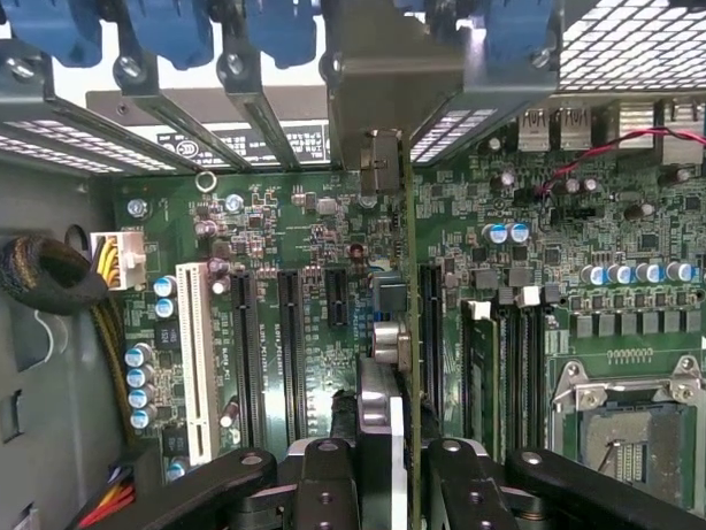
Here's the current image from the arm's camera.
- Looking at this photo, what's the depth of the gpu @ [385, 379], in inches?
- Approx. 5.1 in
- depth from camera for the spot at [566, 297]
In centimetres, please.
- Approx. 20.6 cm
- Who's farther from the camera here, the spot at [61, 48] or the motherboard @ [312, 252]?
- The motherboard @ [312, 252]
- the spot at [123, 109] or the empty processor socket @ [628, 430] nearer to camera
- The spot at [123, 109]
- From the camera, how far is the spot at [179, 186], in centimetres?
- Approx. 19.6 cm
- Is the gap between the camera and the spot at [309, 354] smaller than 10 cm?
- Nope
